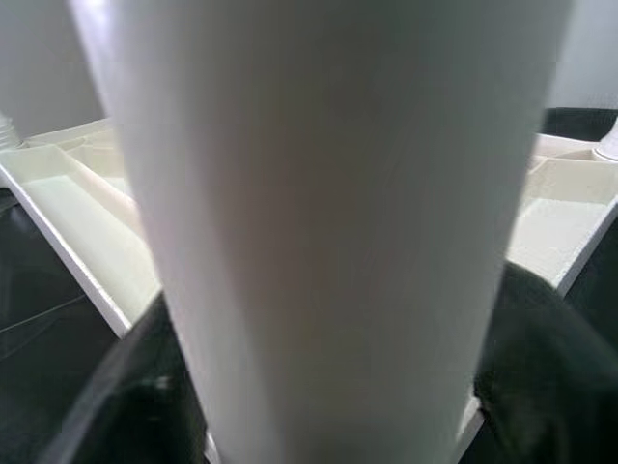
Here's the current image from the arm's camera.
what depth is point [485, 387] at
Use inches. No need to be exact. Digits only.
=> 3
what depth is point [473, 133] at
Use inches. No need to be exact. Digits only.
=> 2
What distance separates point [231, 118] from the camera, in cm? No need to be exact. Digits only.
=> 4
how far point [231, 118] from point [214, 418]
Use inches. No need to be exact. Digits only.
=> 2
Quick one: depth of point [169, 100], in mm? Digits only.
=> 44
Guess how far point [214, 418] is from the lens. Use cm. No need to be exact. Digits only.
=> 6
